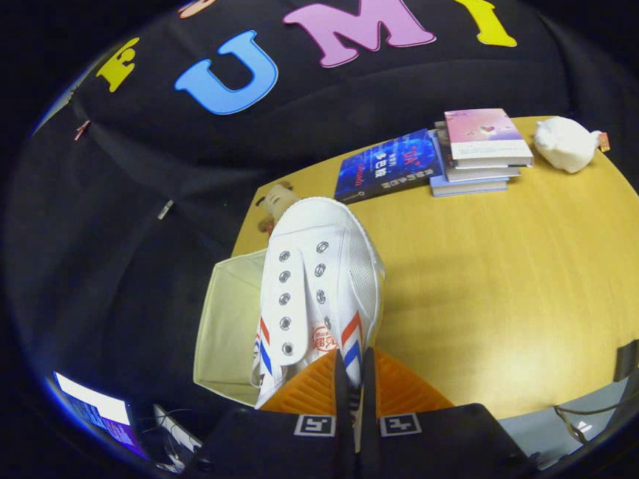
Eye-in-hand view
The photo places pixel (427, 190) at a depth of 0.49 metres.
In this image, the depth of pixel (449, 88) is roughly 0.51 metres.
Of pixel (536, 364) and pixel (175, 269), the one with the larger depth is pixel (175, 269).
